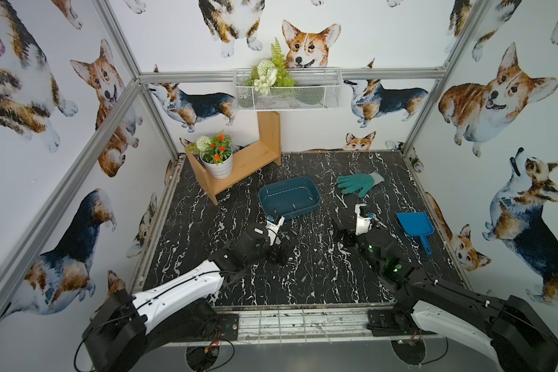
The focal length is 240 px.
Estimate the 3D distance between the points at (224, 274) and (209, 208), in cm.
52.0
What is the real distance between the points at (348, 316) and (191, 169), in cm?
81.0
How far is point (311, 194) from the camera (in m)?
1.069
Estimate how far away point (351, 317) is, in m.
0.775
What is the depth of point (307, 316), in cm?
77.7
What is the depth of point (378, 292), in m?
0.818
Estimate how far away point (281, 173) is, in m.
1.158
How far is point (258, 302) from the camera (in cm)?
80.9
